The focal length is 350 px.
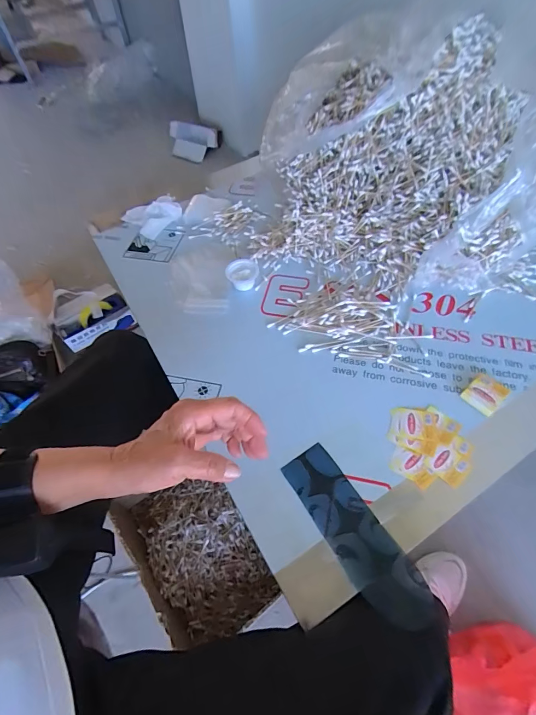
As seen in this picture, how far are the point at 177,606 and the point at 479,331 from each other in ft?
2.339

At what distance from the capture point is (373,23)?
526 millimetres

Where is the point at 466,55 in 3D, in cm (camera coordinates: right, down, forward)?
(27.7, -42.1, 48.9)

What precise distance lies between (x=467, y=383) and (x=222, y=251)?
45.0 centimetres

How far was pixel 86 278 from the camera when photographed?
132.1 centimetres

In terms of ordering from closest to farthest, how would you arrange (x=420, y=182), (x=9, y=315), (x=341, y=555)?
(x=341, y=555)
(x=420, y=182)
(x=9, y=315)

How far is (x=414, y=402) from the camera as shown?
458mm

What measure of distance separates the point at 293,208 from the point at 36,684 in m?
0.647

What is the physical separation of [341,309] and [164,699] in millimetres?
477

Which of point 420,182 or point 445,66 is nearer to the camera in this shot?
point 445,66

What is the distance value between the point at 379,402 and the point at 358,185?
1.240 feet

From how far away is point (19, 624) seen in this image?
0.833 feet

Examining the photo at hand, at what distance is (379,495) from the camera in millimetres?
400

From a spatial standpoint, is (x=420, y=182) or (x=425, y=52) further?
(x=420, y=182)

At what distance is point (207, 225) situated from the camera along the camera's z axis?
2.202 ft

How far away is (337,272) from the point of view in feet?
1.929

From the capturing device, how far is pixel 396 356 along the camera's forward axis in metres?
0.494

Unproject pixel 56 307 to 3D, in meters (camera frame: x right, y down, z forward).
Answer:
(-0.672, -0.157, 1.114)

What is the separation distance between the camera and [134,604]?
734 mm

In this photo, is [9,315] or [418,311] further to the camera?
[9,315]

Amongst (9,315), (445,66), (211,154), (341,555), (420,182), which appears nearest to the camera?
(341,555)

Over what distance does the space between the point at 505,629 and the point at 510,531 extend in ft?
0.777

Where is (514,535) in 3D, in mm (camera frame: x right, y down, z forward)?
(559, 402, 793)
